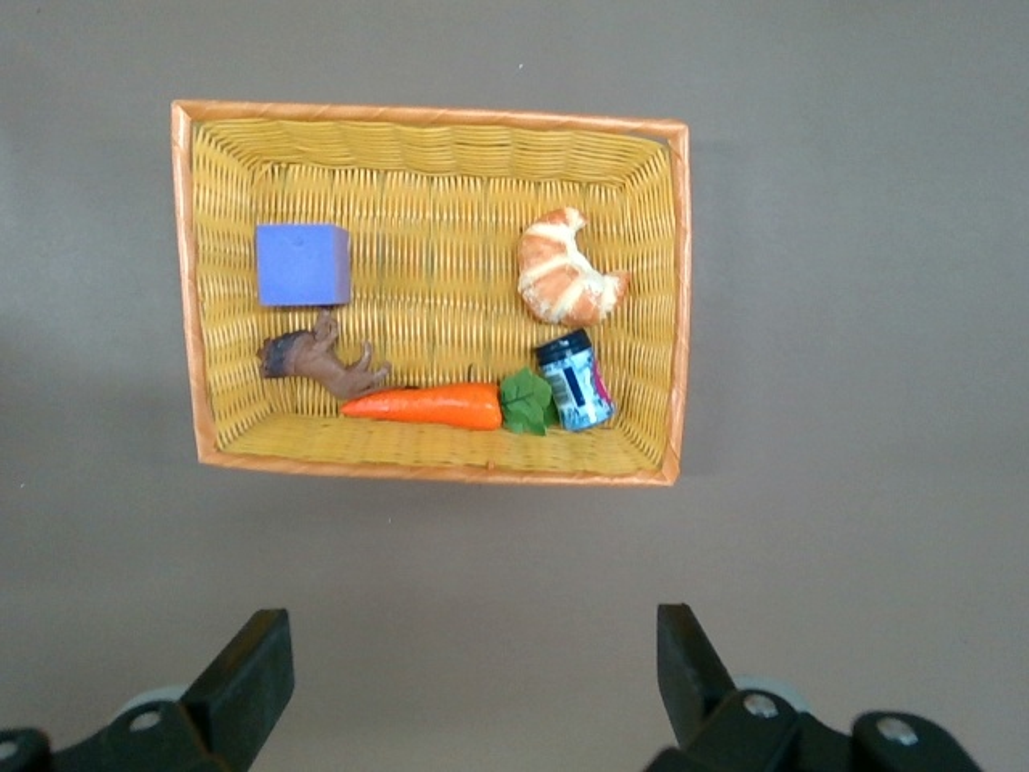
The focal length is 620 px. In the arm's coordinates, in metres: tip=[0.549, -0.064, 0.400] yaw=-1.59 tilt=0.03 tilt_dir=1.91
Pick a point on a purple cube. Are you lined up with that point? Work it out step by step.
Purple cube: pixel (301, 258)
Spot straight below the gripper: (513, 405)
Gap right in the image: about -0.160 m
Gap up in the image: about 0.122 m
Image right, in the arm's axes = (cos(yaw), sin(yaw)) = (cos(-1.59), sin(-1.59)) = (-0.019, -1.000)
Image up, in the arm's axes = (-sin(yaw), cos(yaw)) = (1.000, -0.019)
Move = gap right * image right + gap up * image up = -0.160 * (-0.019, -1.000) + 0.122 * (1.000, -0.019) = (0.125, 0.158) m
New position = tip + move = (0.549, -0.064) + (0.125, 0.158) = (0.674, 0.094) m
Length of the move = sqrt(0.125^2 + 0.158^2) = 0.201 m
Lined up (within 0.02 m)? 0.201 >= 0.02, so no
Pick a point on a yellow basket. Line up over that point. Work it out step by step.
Yellow basket: pixel (434, 192)
Spot straight below the gripper: (513, 405)
Gap right in the image: about -0.064 m
Gap up in the image: about 0.181 m
Image right, in the arm's axes = (cos(yaw), sin(yaw)) = (cos(-1.59), sin(-1.59)) = (-0.019, -1.000)
Image up, in the arm's axes = (-sin(yaw), cos(yaw)) = (1.000, -0.019)
Move = gap right * image right + gap up * image up = -0.064 * (-0.019, -1.000) + 0.181 * (1.000, -0.019) = (0.182, 0.061) m
New position = tip + move = (0.549, -0.064) + (0.182, 0.061) = (0.731, -0.003) m
Length of the move = sqrt(0.182^2 + 0.061^2) = 0.192 m
Lined up before the move (within 0.02 m)? 0.192 >= 0.02, so no
